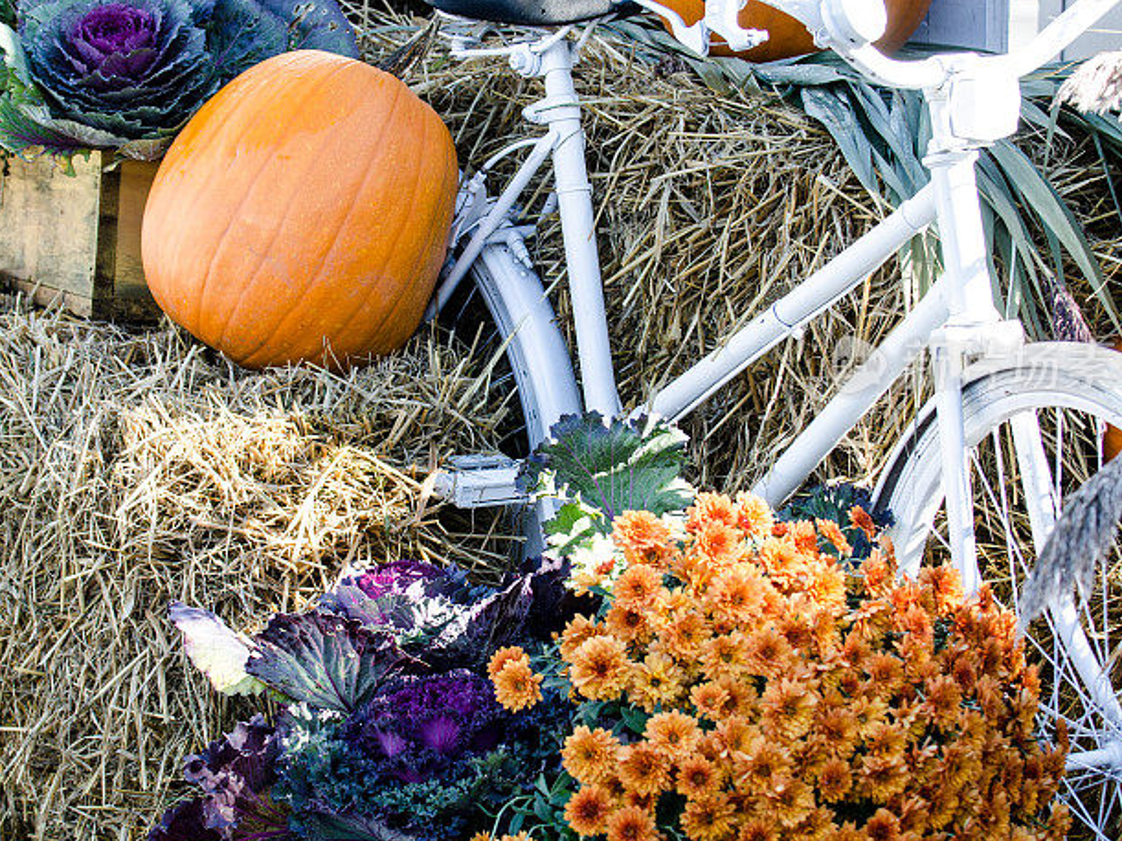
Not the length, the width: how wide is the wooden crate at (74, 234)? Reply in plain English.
24 centimetres, roughly.

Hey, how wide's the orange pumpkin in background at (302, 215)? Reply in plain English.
Roughly 36 centimetres.

